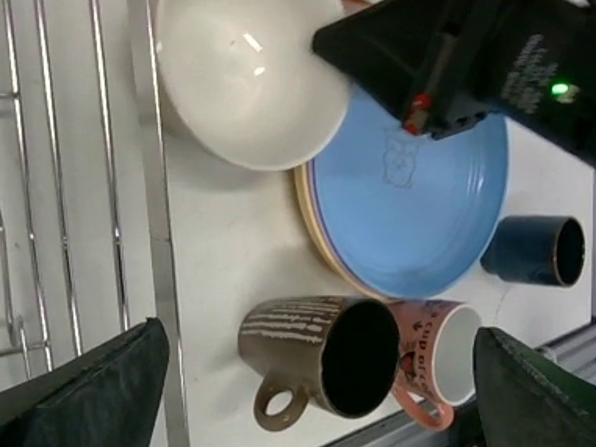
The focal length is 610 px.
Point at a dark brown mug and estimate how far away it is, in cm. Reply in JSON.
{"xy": [318, 364], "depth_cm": 31.5}
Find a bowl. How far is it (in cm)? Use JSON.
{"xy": [244, 0], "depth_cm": 33.1}
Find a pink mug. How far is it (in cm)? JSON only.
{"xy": [435, 328], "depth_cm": 39.1}
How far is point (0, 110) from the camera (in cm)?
27.7
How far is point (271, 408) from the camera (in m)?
0.408
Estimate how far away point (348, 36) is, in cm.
31.9
